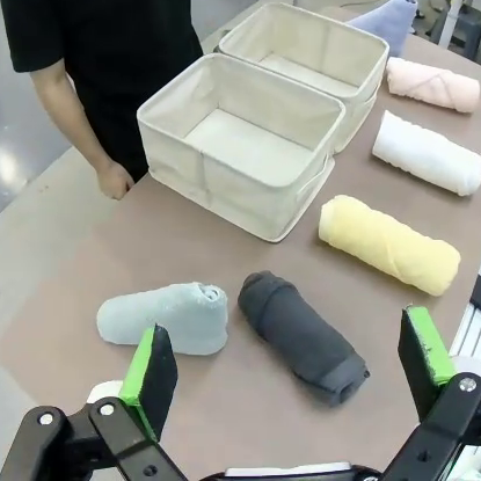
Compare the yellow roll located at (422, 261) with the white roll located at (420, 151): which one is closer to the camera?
the yellow roll
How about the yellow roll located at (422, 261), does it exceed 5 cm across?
yep
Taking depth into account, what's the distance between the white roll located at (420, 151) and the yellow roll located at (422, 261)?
225 mm
